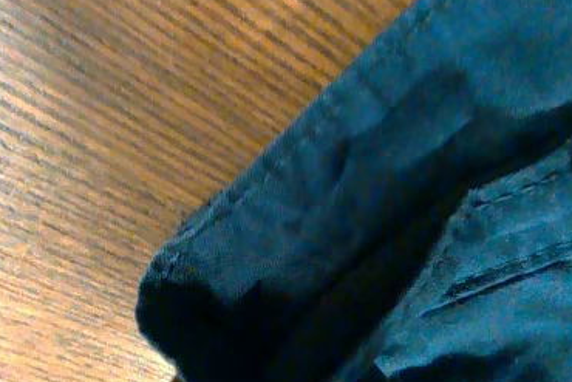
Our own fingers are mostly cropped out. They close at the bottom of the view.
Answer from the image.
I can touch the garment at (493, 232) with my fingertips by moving 0.04 meters right, 0.03 meters up and 0.00 meters forward.
